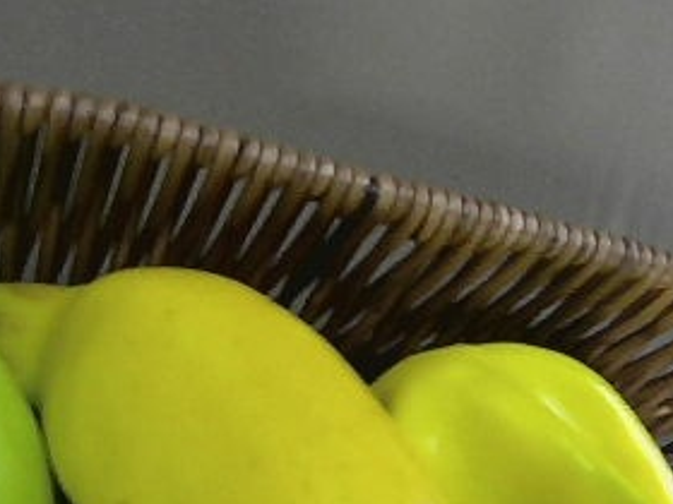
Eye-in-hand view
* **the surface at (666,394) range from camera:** 9.0 inches
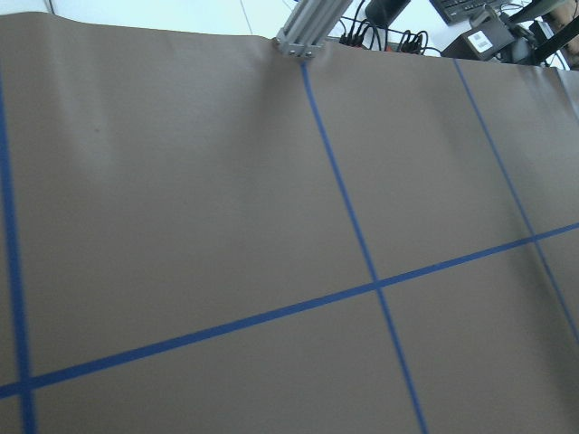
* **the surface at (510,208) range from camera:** 30.2 inches
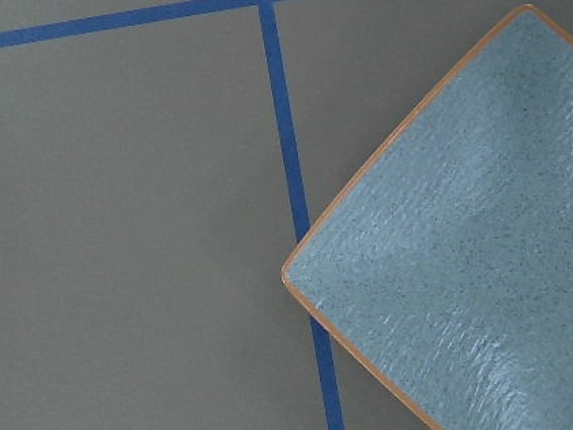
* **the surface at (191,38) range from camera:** 16.2 inches
